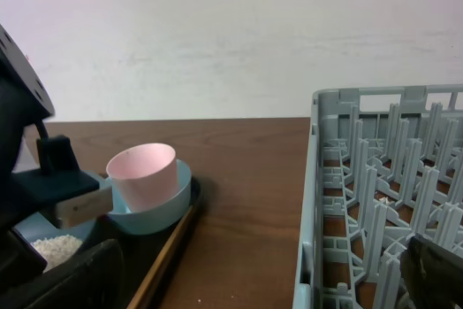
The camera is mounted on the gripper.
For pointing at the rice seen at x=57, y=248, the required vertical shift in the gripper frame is down.
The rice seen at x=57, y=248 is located 33.5cm from the end effector's fingertips.
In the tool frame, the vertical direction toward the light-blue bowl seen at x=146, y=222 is down.
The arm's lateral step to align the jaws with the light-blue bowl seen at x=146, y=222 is 12.6cm to the left.
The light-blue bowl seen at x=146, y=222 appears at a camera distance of 32.0cm.
